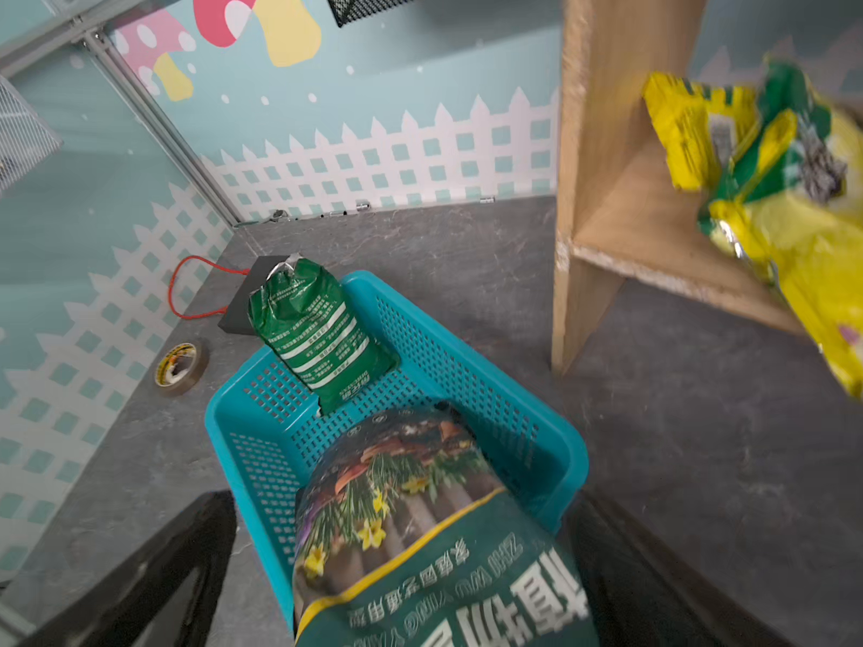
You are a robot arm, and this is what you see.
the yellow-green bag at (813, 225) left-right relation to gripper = Right.
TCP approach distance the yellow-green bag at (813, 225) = 0.112 meters.
